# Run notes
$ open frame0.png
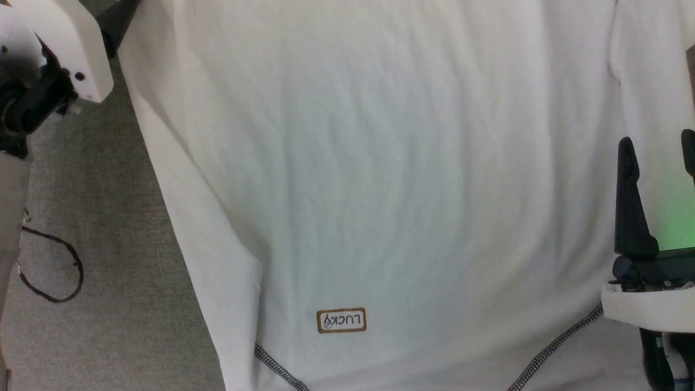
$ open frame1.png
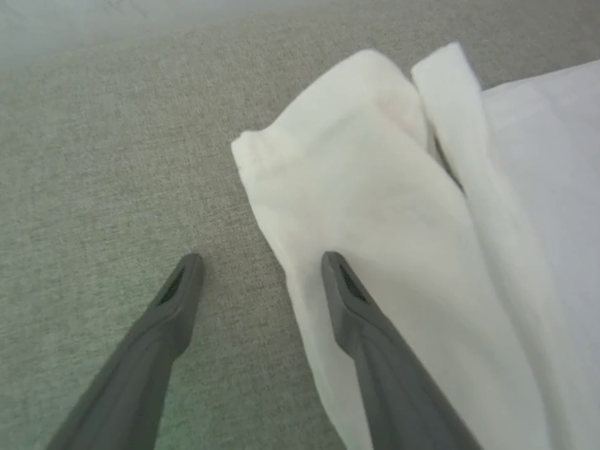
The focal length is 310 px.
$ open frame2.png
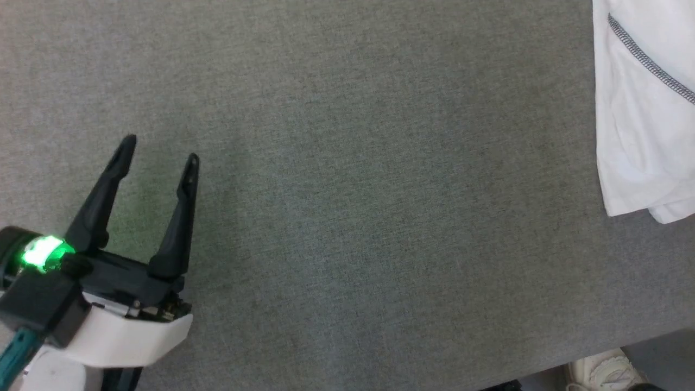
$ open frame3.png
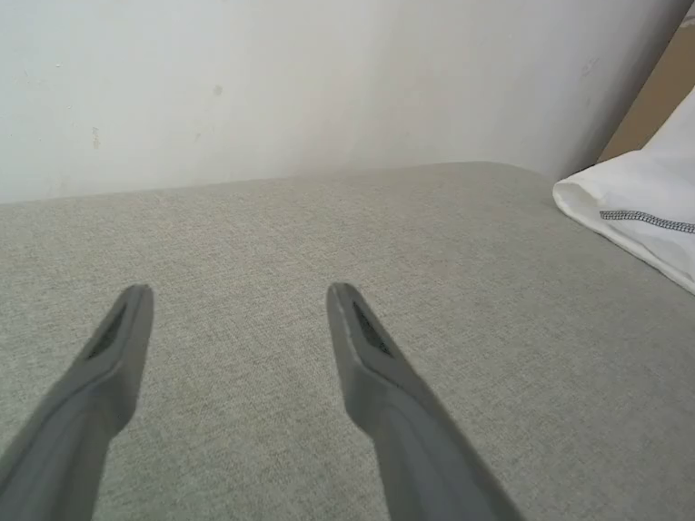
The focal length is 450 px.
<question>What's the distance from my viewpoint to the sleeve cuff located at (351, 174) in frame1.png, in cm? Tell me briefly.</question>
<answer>12.1 centimetres.</answer>
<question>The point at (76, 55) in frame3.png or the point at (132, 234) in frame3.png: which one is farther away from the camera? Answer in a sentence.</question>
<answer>The point at (76, 55) in frame3.png is more distant.</answer>
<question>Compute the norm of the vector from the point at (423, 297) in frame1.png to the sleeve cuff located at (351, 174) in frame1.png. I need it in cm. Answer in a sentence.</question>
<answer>The distance is about 5.0 centimetres.</answer>
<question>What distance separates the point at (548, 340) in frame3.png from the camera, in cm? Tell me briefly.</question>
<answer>Depth: 25.3 centimetres.</answer>
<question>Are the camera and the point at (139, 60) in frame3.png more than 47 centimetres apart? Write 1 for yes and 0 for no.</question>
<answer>0</answer>
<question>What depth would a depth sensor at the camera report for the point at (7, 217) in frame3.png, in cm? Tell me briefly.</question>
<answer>Looks like 23.3 centimetres.</answer>
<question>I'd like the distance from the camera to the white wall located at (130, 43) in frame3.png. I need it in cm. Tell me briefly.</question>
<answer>Estimated at 35.2 centimetres.</answer>
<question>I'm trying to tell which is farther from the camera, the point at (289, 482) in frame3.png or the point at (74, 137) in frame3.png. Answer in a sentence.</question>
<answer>That would be the point at (74, 137) in frame3.png.</answer>
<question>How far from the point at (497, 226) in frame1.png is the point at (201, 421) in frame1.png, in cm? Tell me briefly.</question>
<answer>Best guess: 11.7 centimetres.</answer>
